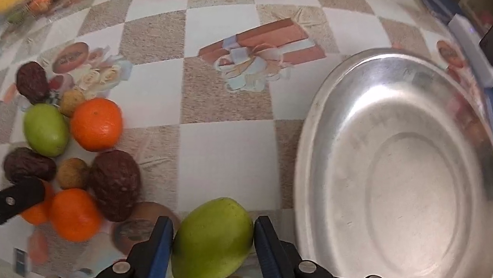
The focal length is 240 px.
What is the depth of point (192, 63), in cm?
18.1
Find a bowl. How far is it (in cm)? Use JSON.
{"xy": [400, 179], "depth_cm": 13.5}
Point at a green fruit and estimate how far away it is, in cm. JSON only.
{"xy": [213, 242], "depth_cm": 10.6}
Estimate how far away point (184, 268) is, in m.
0.11
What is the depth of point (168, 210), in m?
0.15
